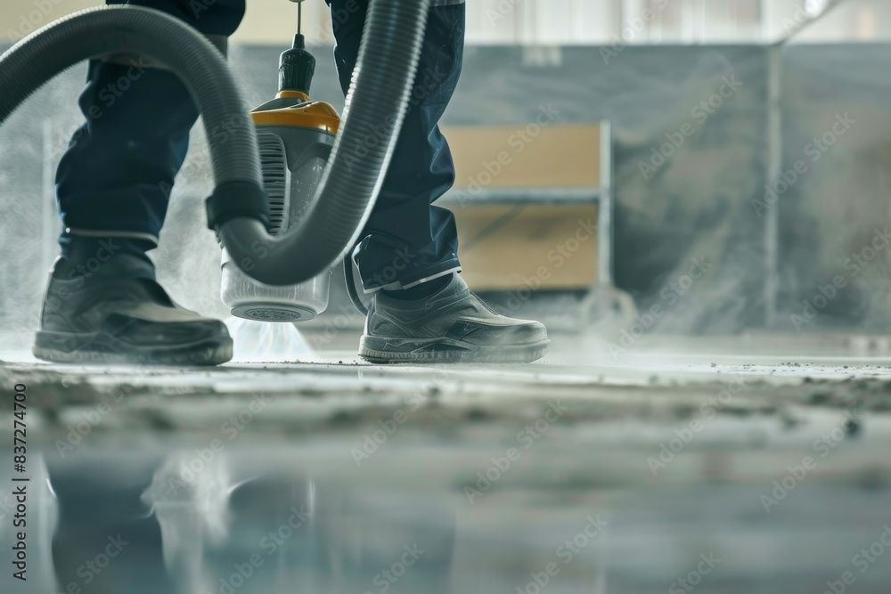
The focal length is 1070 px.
> Please determine how far apart the shoe sole @ <126, 352> and the vacuum cleaner nozzle @ <288, 188> are. Answer in metres.
Approx. 0.39 meters.
> wondering how long the black safety shoe @ <125, 322> is
Answer in metres.
Approx. 0.27 meters.
> Camera-to-black safety shoe @ <125, 322> range? Answer in metres.
Approx. 1.53 meters.
> Is it the shoe sole @ <126, 352> or the hose connector cuff @ <237, 204> that's larger?
The shoe sole.
